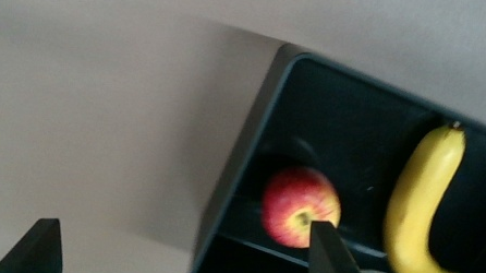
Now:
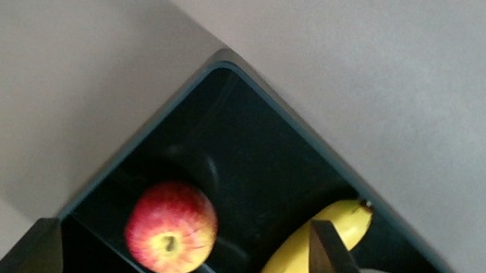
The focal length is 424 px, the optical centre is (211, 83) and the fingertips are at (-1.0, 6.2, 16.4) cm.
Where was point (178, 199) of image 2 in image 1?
[296, 180]
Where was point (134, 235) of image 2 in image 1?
[272, 223]
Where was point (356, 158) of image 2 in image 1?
[430, 90]
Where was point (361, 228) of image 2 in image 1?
[458, 147]
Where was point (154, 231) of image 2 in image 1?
[287, 213]
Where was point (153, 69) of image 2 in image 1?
[232, 84]
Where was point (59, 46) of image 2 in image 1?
[148, 93]
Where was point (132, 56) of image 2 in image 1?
[211, 79]
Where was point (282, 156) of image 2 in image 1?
[365, 113]
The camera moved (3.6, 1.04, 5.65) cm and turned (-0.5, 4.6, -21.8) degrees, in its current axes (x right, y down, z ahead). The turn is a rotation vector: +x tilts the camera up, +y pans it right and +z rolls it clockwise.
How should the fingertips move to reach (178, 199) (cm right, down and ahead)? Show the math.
In image 1: (296, 180)
Lens distortion: small
Corrected for the turn = (296, 180) rotated by (0.5, -4.6, 21.8) degrees = (221, 193)
Shift in x = 221 - 178 = 43 px
Pixels from centre = 221 - 211 = 10 px
Depth = (focal length * move right - pixels from centre * move ahead) / shift = (424 * 3.6 - 10 * 5.65) / 43 = (1526.4 - 56.5) / 43 = 1469.9 / 43 = 34.2 cm
Right of the camera = (x - centre x) * depth / focal length = (178 - 211) * 34.2 / 424 = -2.7 cm
Down from the camera = (y - centre y) * depth / focal length = (199 - 83) * 34.2 / 424 = 9.4 cm
Offset = (right, down, depth) - fingertips = (-2.7, 9.4, 34.2) - (-1.0, 6.2, 16.4) = (-1.7, 3.2, 17.8) cm
If I closed now, would that point be between the fingertips? no
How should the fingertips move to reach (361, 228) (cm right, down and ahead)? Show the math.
In image 1: (458, 147)
Lens distortion: small, but the point shifts too little to triangulate reliably
Depth ≈ 35.4 cm
Right of the camera = (x - centre x) * depth / focal length = (361 - 211) * 35.4 / 424 = 12.5 cm
Down from the camera = (y - centre y) * depth / focal length = (228 - 83) * 35.4 / 424 = 12.1 cm
Offset = (right, down, depth) - fingertips = (12.5, 12.1, 35.4) - (-1.0, 6.2, 16.4) = (13.5, 5.9, 19.0) cm
If I closed now, would that point be between the fingertips? no
